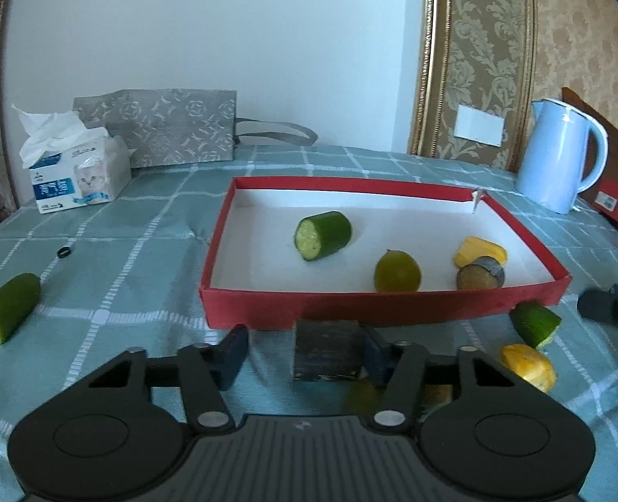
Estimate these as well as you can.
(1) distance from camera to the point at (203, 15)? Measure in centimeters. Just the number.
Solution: 53.9
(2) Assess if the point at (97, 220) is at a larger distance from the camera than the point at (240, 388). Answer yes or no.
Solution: yes
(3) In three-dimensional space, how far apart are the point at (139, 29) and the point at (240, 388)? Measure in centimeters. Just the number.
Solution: 84.6
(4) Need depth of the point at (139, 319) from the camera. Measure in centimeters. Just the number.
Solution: 17.7
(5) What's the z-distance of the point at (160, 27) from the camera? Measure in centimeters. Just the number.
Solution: 53.2
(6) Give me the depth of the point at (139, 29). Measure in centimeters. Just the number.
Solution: 52.1
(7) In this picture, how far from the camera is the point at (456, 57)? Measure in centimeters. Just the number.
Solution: 58.2
